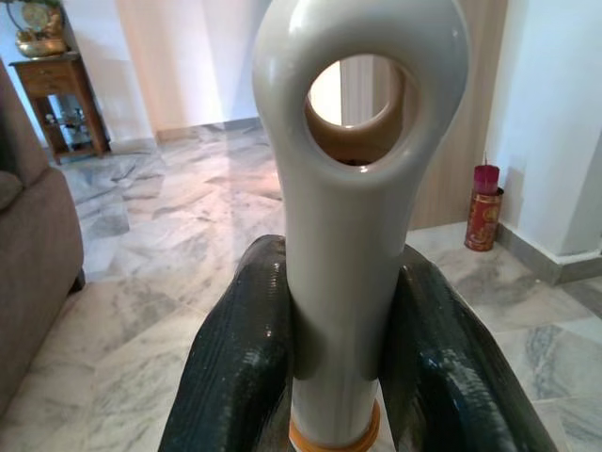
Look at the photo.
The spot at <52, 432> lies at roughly 0.922 m from the camera.
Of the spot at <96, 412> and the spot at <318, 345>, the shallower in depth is the spot at <318, 345>.
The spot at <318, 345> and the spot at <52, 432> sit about 1.153 m from each other.
